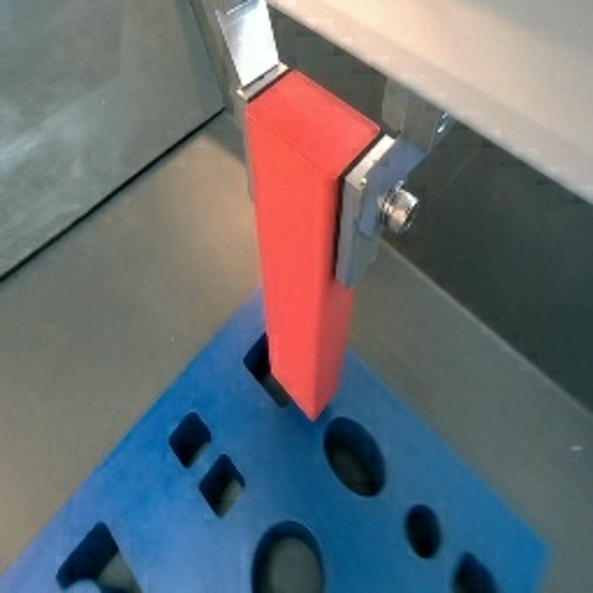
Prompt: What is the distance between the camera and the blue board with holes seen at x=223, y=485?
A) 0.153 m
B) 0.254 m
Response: B)

